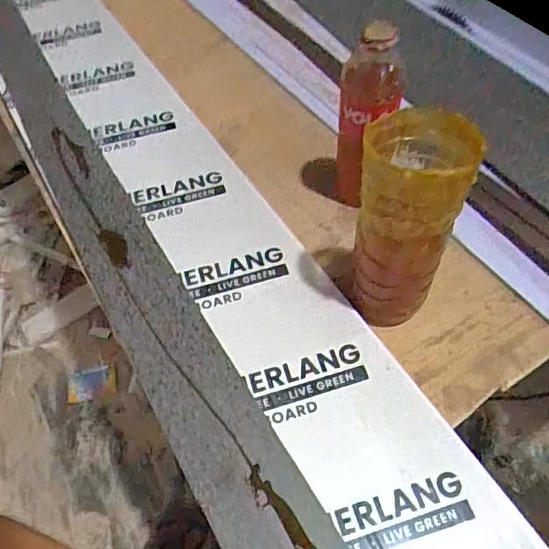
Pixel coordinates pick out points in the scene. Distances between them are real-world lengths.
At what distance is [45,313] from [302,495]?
1247 mm

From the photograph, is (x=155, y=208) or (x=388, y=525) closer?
(x=388, y=525)

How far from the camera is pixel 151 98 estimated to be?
72.0cm

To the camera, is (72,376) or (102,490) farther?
(72,376)

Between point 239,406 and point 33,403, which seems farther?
point 33,403

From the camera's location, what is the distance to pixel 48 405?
1362 millimetres

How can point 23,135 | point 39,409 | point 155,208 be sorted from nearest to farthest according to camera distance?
1. point 155,208
2. point 23,135
3. point 39,409

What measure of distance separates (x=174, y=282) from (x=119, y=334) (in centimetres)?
8.3

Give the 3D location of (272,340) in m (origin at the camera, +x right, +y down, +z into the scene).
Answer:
(-0.002, 0.068, 0.521)

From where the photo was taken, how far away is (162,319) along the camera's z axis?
1.764ft

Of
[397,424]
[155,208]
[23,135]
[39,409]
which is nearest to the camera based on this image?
[397,424]

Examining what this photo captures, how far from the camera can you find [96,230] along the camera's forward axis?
599 mm

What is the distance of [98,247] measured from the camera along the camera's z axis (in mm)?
585

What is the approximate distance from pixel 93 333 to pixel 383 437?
1.136 m

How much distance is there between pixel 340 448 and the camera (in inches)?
18.32

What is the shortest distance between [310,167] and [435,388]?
1.130 ft

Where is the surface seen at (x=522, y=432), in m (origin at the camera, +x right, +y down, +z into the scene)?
(0.596, 0.381, 1.218)

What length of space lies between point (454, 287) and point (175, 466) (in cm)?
89.3

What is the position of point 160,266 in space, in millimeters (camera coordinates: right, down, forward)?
(-130, -9, 577)

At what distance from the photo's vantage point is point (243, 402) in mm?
490

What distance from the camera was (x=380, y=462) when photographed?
1.500ft

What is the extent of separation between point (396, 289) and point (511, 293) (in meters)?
0.166

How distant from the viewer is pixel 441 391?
50.8cm
